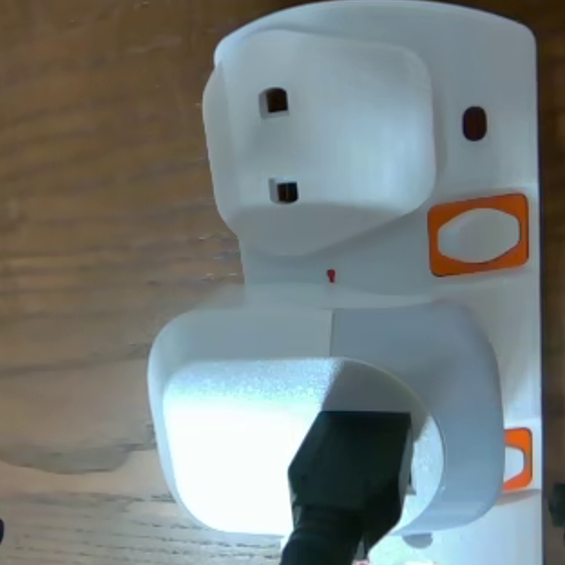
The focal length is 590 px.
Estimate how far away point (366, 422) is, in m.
0.10
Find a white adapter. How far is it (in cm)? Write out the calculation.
Pixel: (372, 136)
Edge pixels: (198, 308), (538, 308)
Size in pixels = 538 − 198 = 340 px
True size ≈ 7.3 cm
Depth = focal length × true size / size in pixels = 590 × 7.3 / 340 = 12.7 cm
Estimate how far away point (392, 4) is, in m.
0.11
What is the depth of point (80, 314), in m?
0.18
